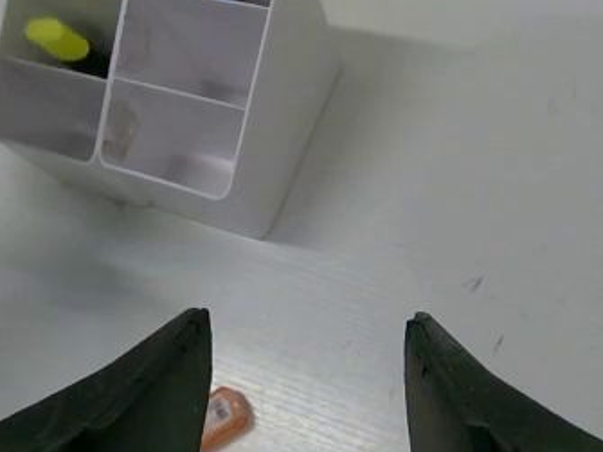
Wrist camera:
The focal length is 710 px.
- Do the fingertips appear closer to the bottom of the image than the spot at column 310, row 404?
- no
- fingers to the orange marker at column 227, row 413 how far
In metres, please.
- 0.277m
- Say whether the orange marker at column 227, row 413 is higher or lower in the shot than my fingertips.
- lower
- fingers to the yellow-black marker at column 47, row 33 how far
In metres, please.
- 0.396m
